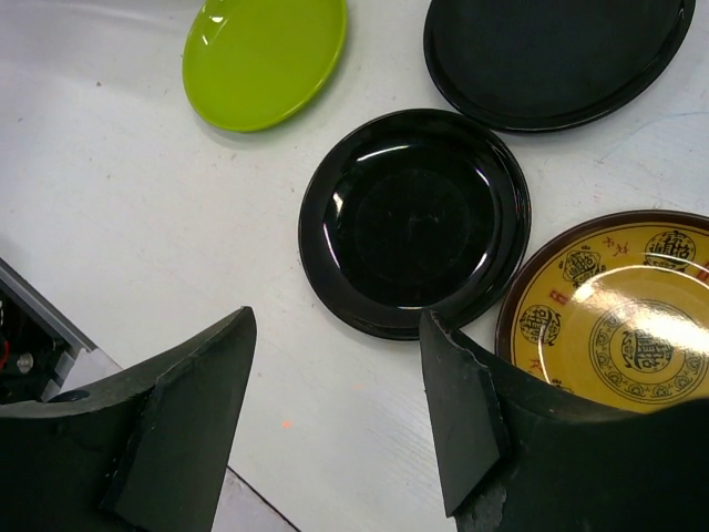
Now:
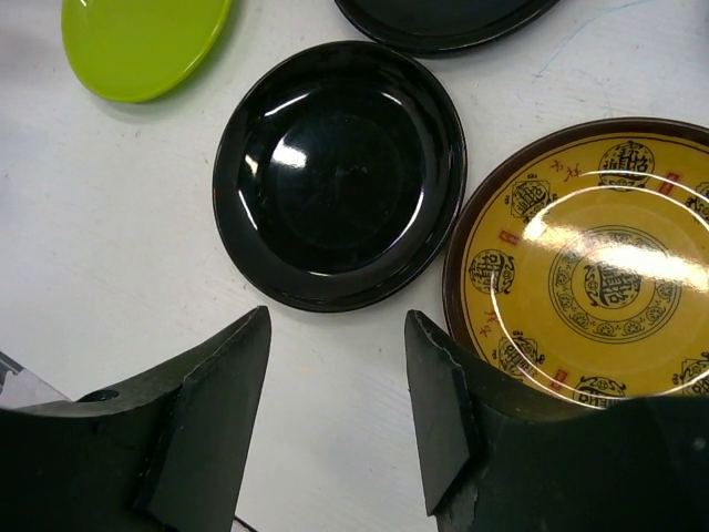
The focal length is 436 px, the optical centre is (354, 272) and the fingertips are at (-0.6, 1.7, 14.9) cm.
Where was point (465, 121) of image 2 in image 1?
[532, 191]
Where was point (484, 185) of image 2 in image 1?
[543, 250]
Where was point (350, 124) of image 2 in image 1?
[428, 179]
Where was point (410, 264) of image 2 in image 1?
[468, 308]
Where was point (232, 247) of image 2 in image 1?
[309, 269]
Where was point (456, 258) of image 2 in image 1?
[511, 309]
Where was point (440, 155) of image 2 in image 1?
[505, 217]
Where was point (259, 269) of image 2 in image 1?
[332, 292]
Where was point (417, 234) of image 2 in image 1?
[477, 283]
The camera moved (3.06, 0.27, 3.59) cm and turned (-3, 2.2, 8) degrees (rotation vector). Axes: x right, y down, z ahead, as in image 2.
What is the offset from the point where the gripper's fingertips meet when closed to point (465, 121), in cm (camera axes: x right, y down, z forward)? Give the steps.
Match in image 1: (532, 191)
Lens distortion: small
Corrected for the turn = (532, 191) rotated by (3, -2.2, -8) degrees = (500, 146)
Shift in x = 500 - 465 = 35 px
Pixels from centre = 500 - 354 = 146 px
Depth = (focal length * move right - pixels from centre * move ahead) / shift = (436 * 3.06 - 146 * 3.59) / 35 = (1334.16 - 524.14) / 35 = 810.02 / 35 = 23.1 cm
Right of the camera = (x - centre x) * depth / focal length = (465 - 354) * 23.1 / 436 = 5.9 cm
Down from the camera = (y - centre y) * depth / focal length = (121 - 272) * 23.1 / 436 = -8.0 cm
Offset = (right, down, depth) - fingertips = (5.9, -8.0, 23.1) - (-0.6, 1.7, 14.9) = (6.5, -9.7, 8.2) cm
Between the fingers? no
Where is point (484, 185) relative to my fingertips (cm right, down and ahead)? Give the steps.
Match in image 1: (543, 250)
Lens distortion: small
Corrected for the turn = (543, 250) rotated by (3, -2.2, -8) degrees = (518, 203)
Shift in x = 518 - 484 = 34 px
Pixels from centre = 518 - 354 = 164 px
Depth = (focal length * move right - pixels from centre * move ahead) / shift = (436 * 3.06 - 164 * 3.59) / 34 = (1334.16 - 588.76) / 34 = 745.4 / 34 = 21.9 cm
Right of the camera = (x - centre x) * depth / focal length = (484 - 354) * 21.9 / 436 = 6.5 cm
Down from the camera = (y - centre y) * depth / focal length = (185 - 272) * 21.9 / 436 = -4.4 cm
Offset = (right, down, depth) - fingertips = (6.5, -4.4, 21.9) - (-0.6, 1.7, 14.9) = (7.1, -6.1, 7.0) cm
Between the fingers? no
